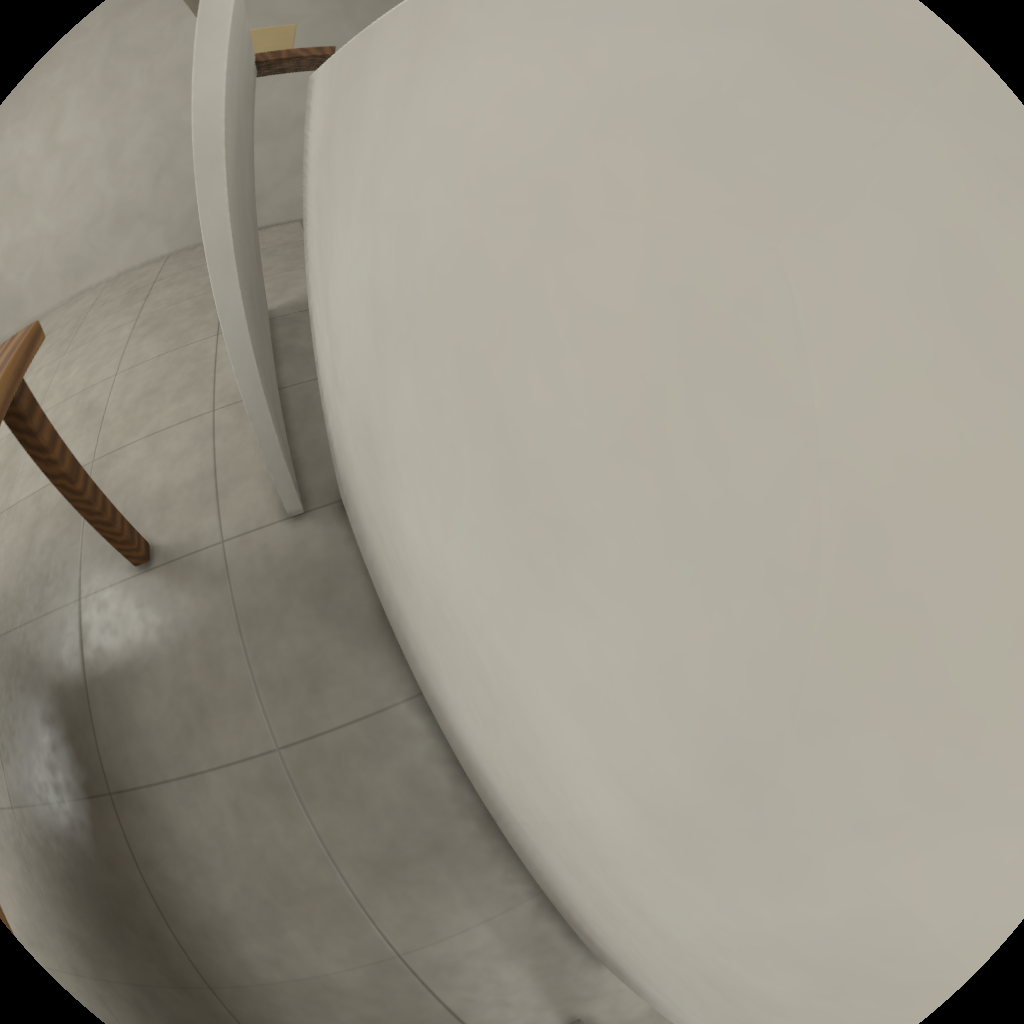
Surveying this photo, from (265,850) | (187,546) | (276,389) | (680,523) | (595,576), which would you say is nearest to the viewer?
(680,523)

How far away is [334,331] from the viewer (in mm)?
358

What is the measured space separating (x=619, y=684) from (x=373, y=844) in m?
0.945

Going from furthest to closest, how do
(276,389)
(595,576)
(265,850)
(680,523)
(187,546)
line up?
(276,389) → (187,546) → (265,850) → (595,576) → (680,523)

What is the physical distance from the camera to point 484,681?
238mm

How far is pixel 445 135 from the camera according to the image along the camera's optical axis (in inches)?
3.19

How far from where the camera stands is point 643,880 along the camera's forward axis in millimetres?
127

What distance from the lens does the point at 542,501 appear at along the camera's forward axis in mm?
106

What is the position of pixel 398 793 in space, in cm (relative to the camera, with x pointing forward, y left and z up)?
(71.5, 25.9, -64.3)

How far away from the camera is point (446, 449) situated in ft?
0.522

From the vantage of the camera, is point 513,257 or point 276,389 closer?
point 513,257

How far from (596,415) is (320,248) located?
0.443 meters

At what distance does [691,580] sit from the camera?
0.067m

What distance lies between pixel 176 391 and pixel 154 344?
22.07 inches

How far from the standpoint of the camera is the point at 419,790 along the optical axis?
0.730 m

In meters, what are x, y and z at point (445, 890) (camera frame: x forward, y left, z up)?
(0.597, 0.152, -0.866)

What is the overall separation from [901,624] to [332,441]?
2.883ft

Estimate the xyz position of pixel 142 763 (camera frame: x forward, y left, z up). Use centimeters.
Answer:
(53.3, 94.4, -64.2)

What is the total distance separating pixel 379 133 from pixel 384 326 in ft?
0.352

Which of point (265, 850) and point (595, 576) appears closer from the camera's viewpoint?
point (595, 576)

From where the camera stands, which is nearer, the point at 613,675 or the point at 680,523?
the point at 680,523

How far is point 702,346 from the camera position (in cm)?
5.0

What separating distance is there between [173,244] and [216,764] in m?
3.607
